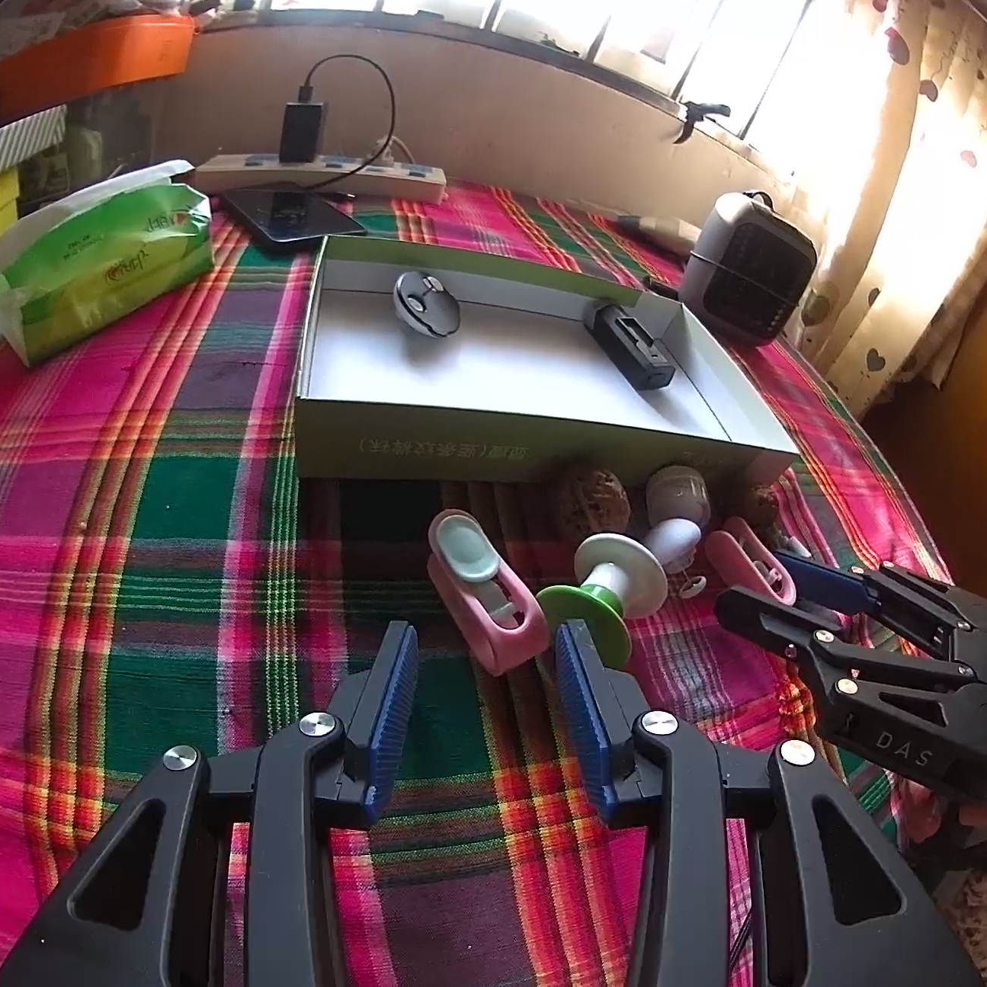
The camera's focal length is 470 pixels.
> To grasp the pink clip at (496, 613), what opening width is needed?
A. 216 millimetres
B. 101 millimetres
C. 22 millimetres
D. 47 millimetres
C
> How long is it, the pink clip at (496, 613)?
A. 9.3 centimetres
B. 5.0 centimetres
B
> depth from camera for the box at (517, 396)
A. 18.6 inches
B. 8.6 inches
B
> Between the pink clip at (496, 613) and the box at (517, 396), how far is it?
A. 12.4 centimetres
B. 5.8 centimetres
A
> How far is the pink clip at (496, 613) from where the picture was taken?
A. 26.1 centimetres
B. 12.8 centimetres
B
